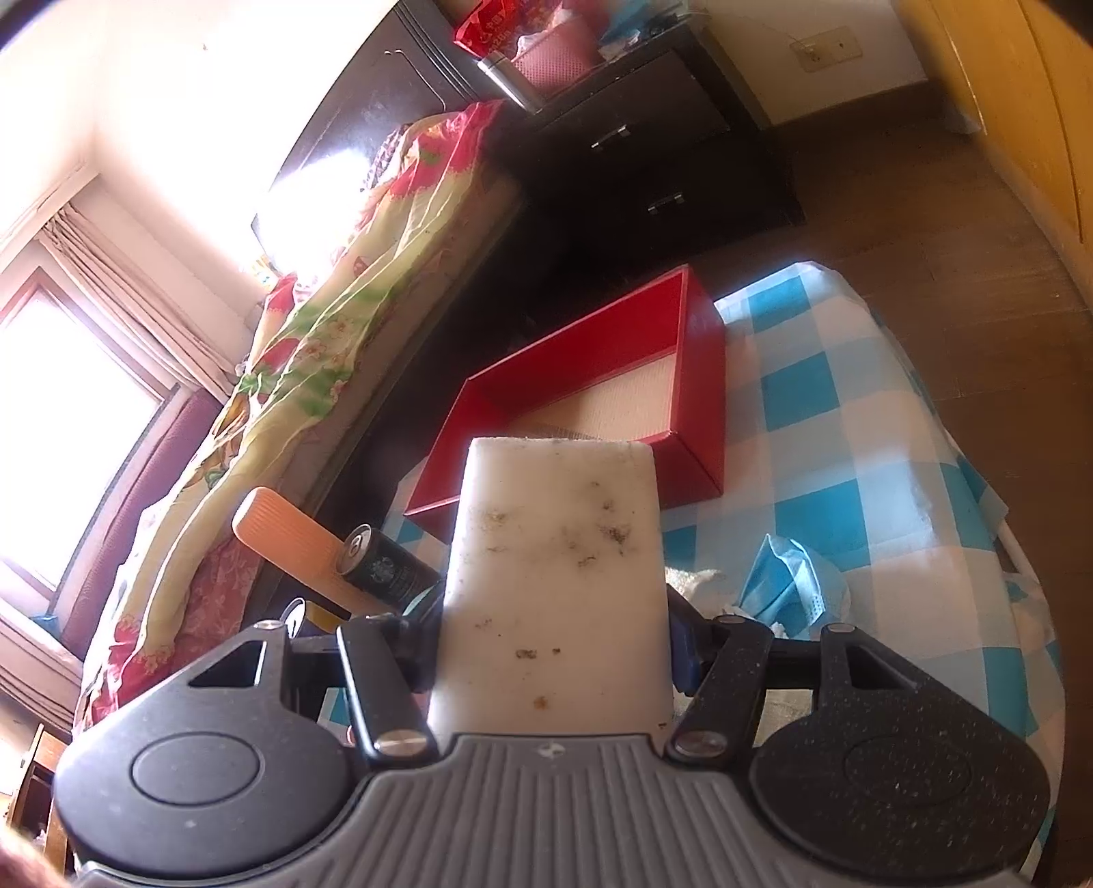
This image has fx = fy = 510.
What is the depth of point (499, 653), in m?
0.103
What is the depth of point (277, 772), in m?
0.046
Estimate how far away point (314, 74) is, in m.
1.226
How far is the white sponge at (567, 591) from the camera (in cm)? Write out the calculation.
Physical span ≈ 5.0 cm
Edge pixels: (444, 593), (665, 591)
Span in pixels = √((665 − 444)² + (593 − 591)²) = 221 px
Depth = focal length × physical span / span in pixels = 510 × 5.0 / 221 = 11.5 cm
